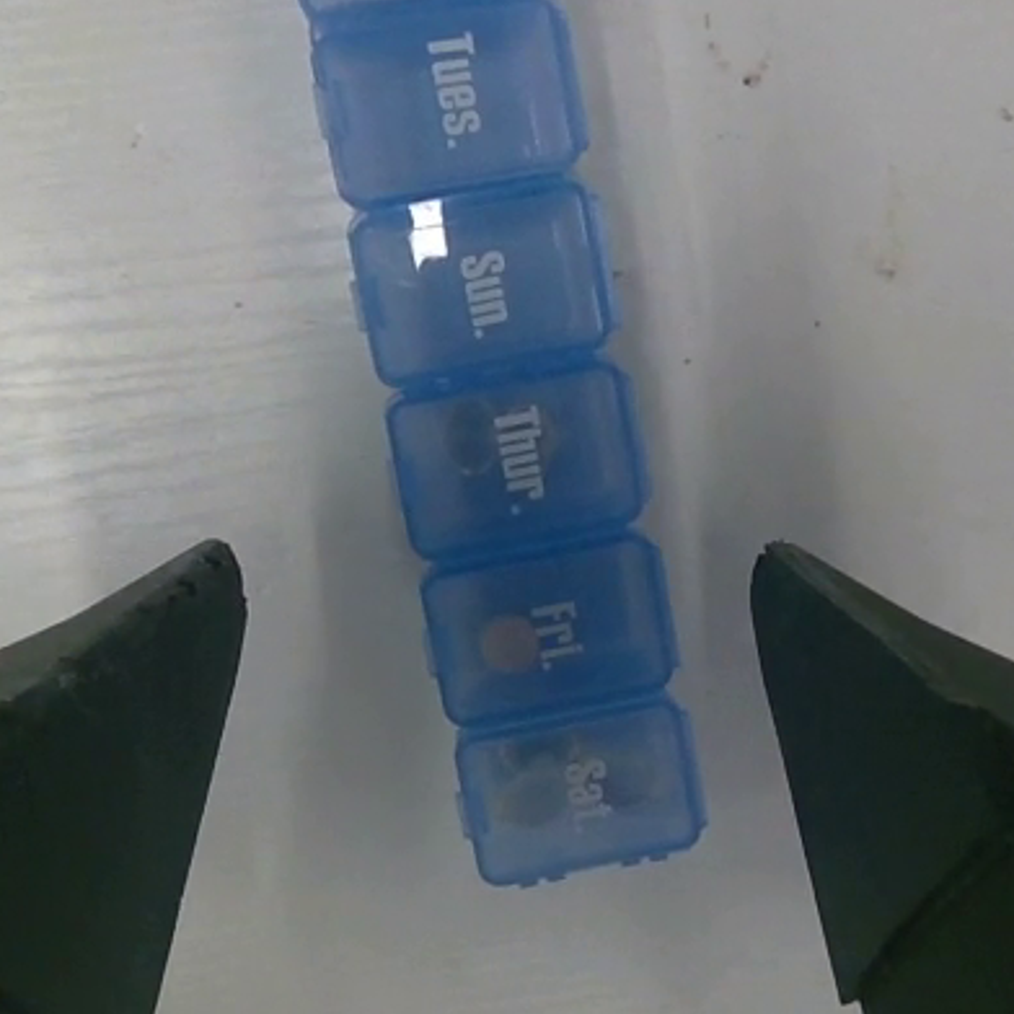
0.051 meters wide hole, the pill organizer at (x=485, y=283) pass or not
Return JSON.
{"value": true}
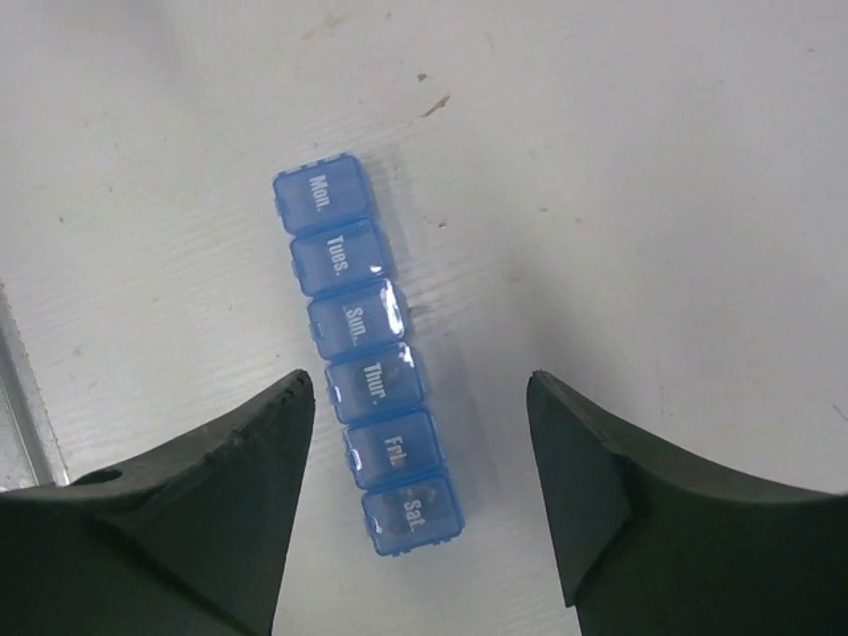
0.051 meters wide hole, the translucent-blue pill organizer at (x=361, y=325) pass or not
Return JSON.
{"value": true}
